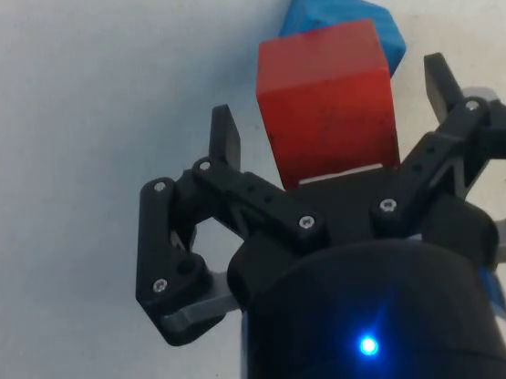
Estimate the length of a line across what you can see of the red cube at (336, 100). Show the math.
True size ≈ 4.8 cm
Edges: (263, 117), (390, 89)
Size in the image = √((390 - 263)² + (117 - 89)²) = 130 px
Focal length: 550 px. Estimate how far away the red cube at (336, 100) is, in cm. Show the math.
Distance from the camera = focal length × true size / size in the image = 550 × 4.8 / 130 = 20.3 cm
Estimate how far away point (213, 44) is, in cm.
30.1
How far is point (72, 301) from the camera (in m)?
0.427
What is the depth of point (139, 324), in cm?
44.2
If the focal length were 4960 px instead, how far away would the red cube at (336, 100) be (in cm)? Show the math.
Distance from the camera = focal length × true size / size in the image = 4960 × 4.8 / 130 = 183.1 cm
